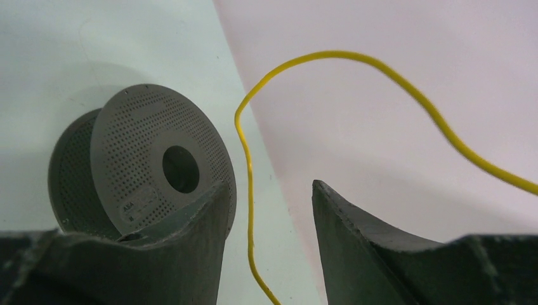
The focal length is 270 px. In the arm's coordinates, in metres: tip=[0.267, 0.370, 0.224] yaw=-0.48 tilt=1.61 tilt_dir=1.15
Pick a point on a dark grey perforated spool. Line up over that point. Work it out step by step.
Dark grey perforated spool: pixel (150, 121)
Where the gripper would land: (63, 263)
Offset right in the picture ≈ -0.017 m, after correcting for the viewing angle (in raw pixels, the point is right of the landing spot)
Offset up in the picture ≈ 0.125 m
Picture right, in the arm's axes = (cos(yaw), sin(yaw)) = (cos(-0.48), sin(-0.48)) = (0.887, -0.462)
Picture up, in the arm's axes = (-sin(yaw), cos(yaw)) = (0.462, 0.887)
Move = offset right · picture right + offset up · picture up = -0.017 · (0.887, -0.462) + 0.125 · (0.462, 0.887) = (0.043, 0.119) m
Target = tip + move = (0.267, 0.370) + (0.043, 0.119) = (0.310, 0.489) m
Distance to move = √(0.043² + 0.119²) = 0.127 m
Lined up before moving (within 0.02 m)? 0.127 ≥ 0.02, so no
